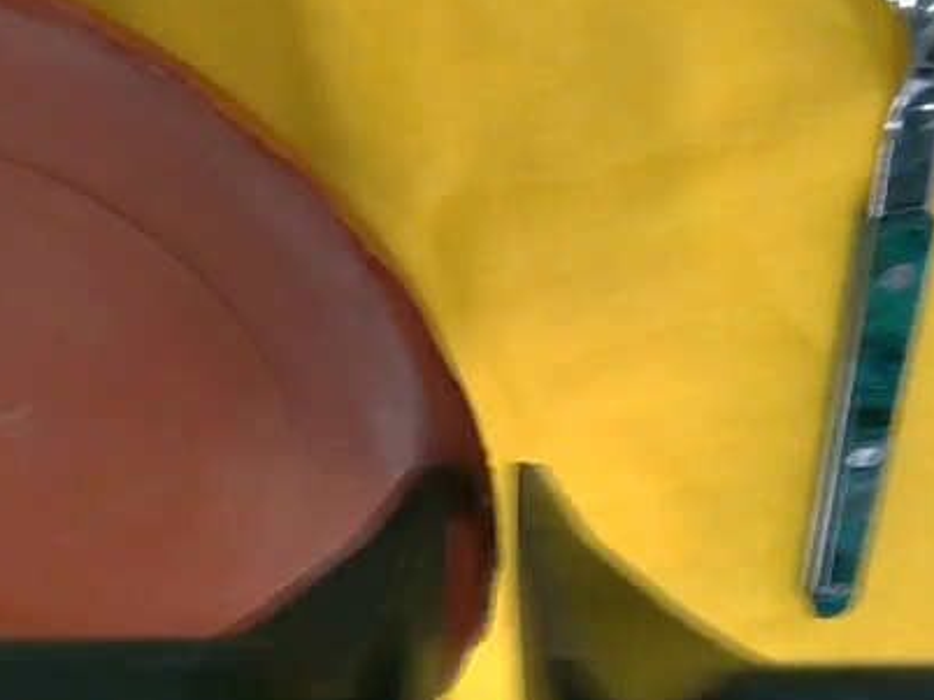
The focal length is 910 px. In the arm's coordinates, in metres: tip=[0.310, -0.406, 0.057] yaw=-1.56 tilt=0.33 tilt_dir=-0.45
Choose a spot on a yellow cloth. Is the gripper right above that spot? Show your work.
Yellow cloth: pixel (582, 50)
Going straight down, the gripper lands at: (473, 462)
Gap right in the picture ≈ 0.022 m
Gap up in the picture ≈ 0.061 m
Picture right, in the arm's axes = (cos(yaw), sin(yaw)) = (cos(-1.56), sin(-1.56)) = (0.011, -1.000)
Picture up, in the arm's axes = (-sin(yaw), cos(yaw)) = (1.000, 0.011)
Move = gap right × picture right + gap up × picture up = 0.022 × (0.011, -1.000) + 0.061 × (1.000, 0.011) = (0.061, -0.021) m
Goal = tip + move = (0.310, -0.406) + (0.061, -0.021) = (0.371, -0.427) m
Distance to move = √(0.061² + (-0.021)²) = 0.065 m
Lined up (within 0.02 m)? 0.065 ≥ 0.02, so no
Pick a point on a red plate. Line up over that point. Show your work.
Red plate: pixel (70, 373)
Going straight down, the gripper lands at: (473, 462)
Gap right in the picture ≈ -0.068 m
Gap up in the picture ≈ 0.013 m
Picture right, in the arm's axes = (cos(yaw), sin(yaw)) = (cos(-1.56), sin(-1.56)) = (0.011, -1.000)
Picture up, in the arm's axes = (-sin(yaw), cos(yaw)) = (1.000, 0.011)
Move = gap right × picture right + gap up × picture up = -0.068 × (0.011, -1.000) + 0.013 × (1.000, 0.011) = (0.012, 0.068) m
Goal = tip + move = (0.310, -0.406) + (0.012, 0.068) = (0.322, -0.338) m
Distance to move = √(0.012² + 0.068²) = 0.069 m
Lined up to begin with (within 0.02 m)? 0.069 ≥ 0.02, so no
